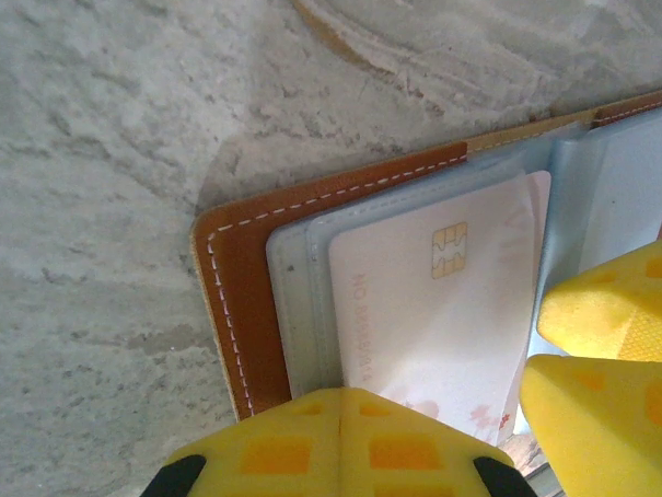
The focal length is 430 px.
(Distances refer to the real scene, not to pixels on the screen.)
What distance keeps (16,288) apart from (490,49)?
91mm

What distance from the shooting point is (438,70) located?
0.08 m

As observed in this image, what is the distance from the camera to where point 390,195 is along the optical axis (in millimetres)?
78

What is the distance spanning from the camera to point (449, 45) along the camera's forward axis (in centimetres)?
7.9

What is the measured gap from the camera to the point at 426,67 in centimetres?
7.9

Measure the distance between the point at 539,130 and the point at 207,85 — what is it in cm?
7.6

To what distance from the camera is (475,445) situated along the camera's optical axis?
0.07 m

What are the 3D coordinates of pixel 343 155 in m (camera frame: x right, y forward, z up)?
(0.002, 0.077, 0.017)

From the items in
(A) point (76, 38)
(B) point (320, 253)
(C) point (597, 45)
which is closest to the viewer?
(A) point (76, 38)

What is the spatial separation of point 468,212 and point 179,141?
0.186 ft

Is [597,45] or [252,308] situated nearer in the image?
[252,308]

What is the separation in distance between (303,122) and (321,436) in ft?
0.17

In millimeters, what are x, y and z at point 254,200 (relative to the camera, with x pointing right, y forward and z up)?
(-12, 69, 8)

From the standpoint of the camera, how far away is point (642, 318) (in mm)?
96

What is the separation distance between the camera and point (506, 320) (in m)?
0.11

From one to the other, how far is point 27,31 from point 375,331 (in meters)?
0.07

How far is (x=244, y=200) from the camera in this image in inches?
2.70

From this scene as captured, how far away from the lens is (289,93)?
0.221ft

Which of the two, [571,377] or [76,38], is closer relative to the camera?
[76,38]

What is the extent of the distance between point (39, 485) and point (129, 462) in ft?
0.05

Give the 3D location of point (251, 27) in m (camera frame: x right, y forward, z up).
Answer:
(-0.011, 0.060, 0.031)

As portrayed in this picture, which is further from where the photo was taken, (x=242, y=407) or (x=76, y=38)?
(x=242, y=407)

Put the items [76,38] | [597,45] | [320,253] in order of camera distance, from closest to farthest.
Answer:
[76,38] → [320,253] → [597,45]
